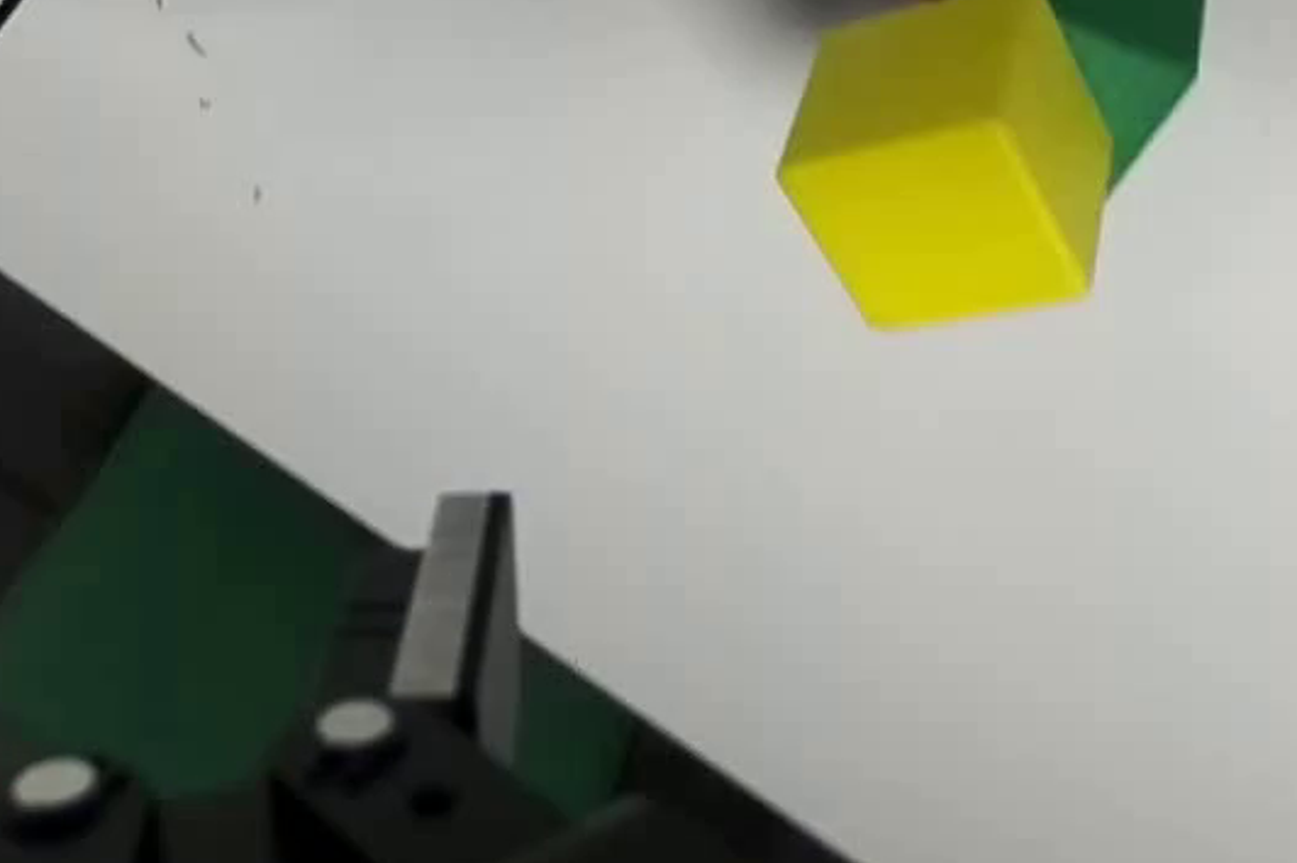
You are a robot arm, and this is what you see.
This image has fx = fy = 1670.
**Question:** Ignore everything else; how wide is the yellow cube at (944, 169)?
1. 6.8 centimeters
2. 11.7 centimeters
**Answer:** 1

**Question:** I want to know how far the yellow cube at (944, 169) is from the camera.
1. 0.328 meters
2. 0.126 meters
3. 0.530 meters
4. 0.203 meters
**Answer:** 1

